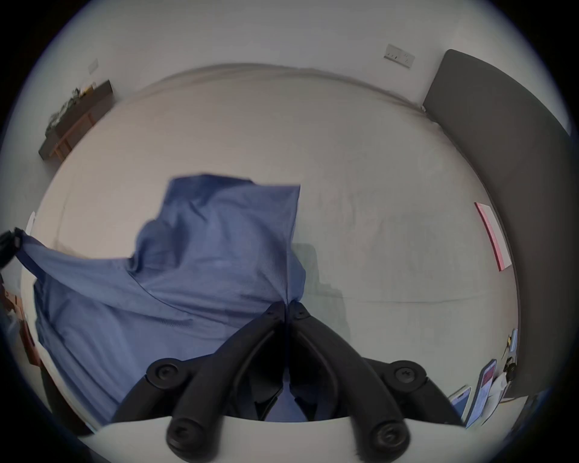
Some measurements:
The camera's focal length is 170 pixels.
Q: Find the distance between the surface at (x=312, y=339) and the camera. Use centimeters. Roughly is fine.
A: Roughly 7 centimeters.
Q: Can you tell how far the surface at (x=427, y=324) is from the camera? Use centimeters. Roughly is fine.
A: Estimated at 15 centimeters.
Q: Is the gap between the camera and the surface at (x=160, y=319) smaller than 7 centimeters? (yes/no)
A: no
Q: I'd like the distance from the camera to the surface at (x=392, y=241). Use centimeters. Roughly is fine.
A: I'd estimate 20 centimeters.
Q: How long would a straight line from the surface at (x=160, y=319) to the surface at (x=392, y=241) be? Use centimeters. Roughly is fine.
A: That's roughly 30 centimeters.
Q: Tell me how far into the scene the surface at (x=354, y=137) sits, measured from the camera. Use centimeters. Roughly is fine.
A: About 31 centimeters from the camera.
